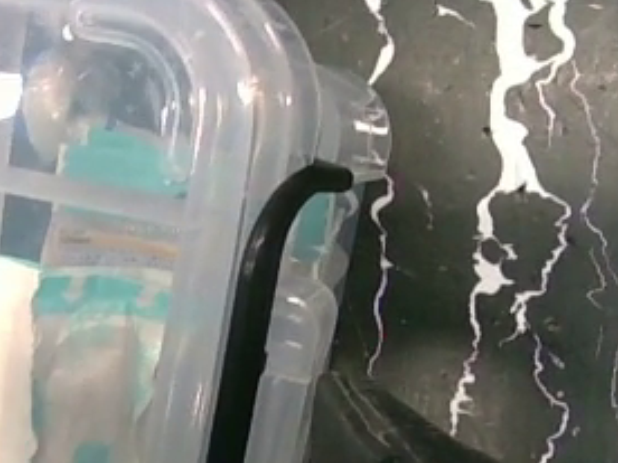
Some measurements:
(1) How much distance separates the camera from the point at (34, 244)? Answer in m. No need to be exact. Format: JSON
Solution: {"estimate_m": 0.15}
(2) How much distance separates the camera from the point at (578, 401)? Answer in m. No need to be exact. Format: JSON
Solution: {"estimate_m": 0.25}
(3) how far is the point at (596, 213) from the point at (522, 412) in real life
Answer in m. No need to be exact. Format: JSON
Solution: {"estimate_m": 0.06}
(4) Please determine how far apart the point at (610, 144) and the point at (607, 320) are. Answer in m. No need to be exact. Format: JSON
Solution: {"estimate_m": 0.05}
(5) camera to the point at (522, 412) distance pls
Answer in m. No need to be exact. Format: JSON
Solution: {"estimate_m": 0.25}
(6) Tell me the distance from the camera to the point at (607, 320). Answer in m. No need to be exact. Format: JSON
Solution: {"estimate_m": 0.25}
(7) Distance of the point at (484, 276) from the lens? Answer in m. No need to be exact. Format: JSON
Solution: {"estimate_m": 0.25}
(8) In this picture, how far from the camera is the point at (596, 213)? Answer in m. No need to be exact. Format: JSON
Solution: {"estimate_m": 0.25}
